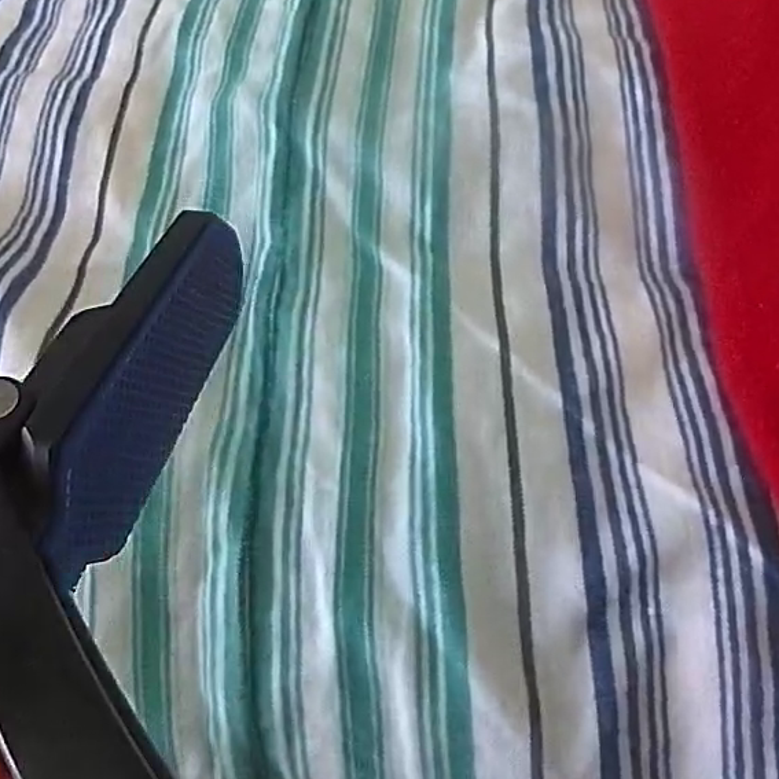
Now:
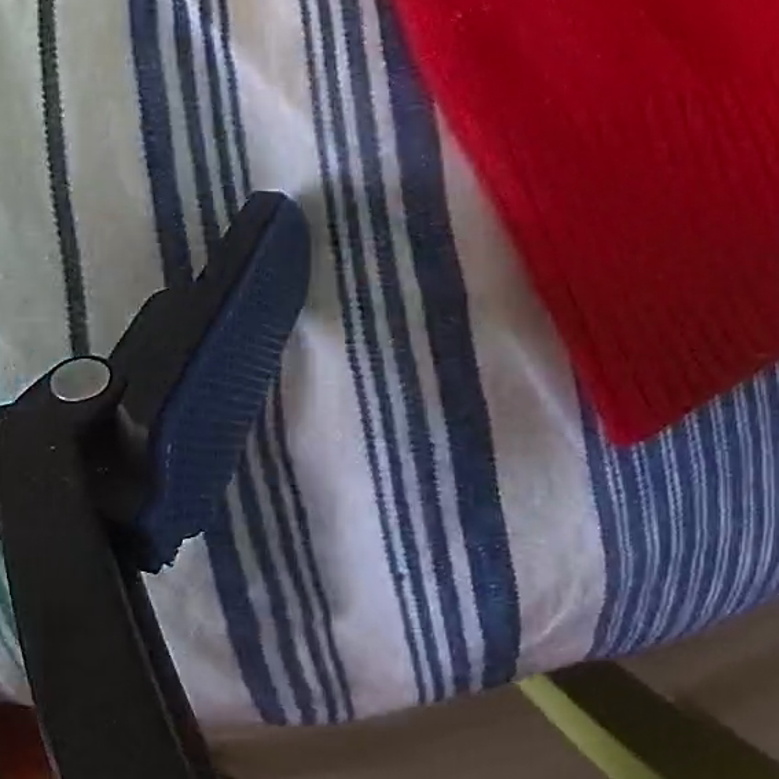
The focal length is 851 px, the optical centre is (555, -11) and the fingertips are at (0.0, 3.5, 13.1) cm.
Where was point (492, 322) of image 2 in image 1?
out of view
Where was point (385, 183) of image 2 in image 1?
[744, 540]
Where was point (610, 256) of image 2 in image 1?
out of view
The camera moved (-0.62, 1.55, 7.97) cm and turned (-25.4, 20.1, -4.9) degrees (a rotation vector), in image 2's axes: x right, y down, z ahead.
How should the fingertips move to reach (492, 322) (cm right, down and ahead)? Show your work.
Match in image 1: out of view, so can't triangulate
Depth by eye ~ 11.7 cm
Right of the camera ~ -0.9 cm
Down from the camera ~ 4.8 cm
From the fingertips = (right, down, depth) - fingertips = (-0.9, 4.8, 11.7) - (0.0, 3.5, 13.1) = (-0.9, 1.3, -1.4) cm
Would the fingertips close on that exact spot? yes
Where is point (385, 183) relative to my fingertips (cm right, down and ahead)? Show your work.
Match in image 1: (744, 540)
Lens distortion: too large to triangulate
Depth by eye ~ 11.9 cm
Right of the camera ~ -2.5 cm
Down from the camera ~ 2.8 cm
From the fingertips = (right, down, depth) - fingertips = (-2.5, 2.8, 11.9) - (0.0, 3.5, 13.1) = (-2.5, -0.7, -1.2) cm
Would the fingertips close on that exact spot? maybe
